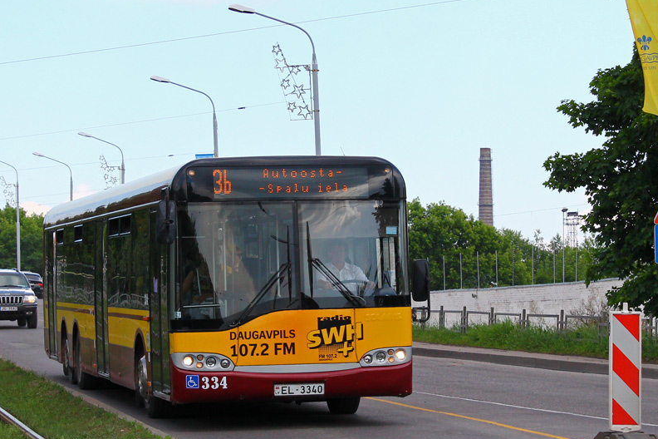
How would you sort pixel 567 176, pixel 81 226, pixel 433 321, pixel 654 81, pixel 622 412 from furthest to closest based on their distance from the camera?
pixel 433 321 > pixel 567 176 > pixel 654 81 > pixel 81 226 > pixel 622 412

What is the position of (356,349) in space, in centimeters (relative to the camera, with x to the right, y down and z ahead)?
(28, 135, 1221)

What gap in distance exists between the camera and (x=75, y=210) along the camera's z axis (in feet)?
59.9

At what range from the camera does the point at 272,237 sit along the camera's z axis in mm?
12245

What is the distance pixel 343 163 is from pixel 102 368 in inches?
216

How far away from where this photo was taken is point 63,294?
18.8 meters

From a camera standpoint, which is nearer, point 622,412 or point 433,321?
point 622,412

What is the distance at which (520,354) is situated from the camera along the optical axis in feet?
77.4

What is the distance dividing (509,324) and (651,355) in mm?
6801

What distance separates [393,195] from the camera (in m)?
12.6

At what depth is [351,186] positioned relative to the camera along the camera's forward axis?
12498 mm

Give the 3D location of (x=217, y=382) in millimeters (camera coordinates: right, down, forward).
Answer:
(-1139, 1664, 11939)

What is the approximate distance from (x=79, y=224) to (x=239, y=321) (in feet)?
20.8

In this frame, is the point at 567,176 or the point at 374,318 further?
the point at 567,176

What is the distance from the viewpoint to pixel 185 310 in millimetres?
12045

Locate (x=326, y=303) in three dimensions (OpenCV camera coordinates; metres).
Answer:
(-0.03, 0.87, 12.16)

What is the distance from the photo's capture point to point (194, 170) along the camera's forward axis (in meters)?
12.4

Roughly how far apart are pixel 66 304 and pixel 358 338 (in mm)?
7868

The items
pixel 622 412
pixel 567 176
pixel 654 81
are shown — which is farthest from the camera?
pixel 567 176

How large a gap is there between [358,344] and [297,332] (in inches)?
26.2

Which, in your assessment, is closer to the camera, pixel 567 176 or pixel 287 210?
pixel 287 210

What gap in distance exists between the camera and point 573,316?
25.4 m

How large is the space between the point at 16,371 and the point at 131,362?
242 inches
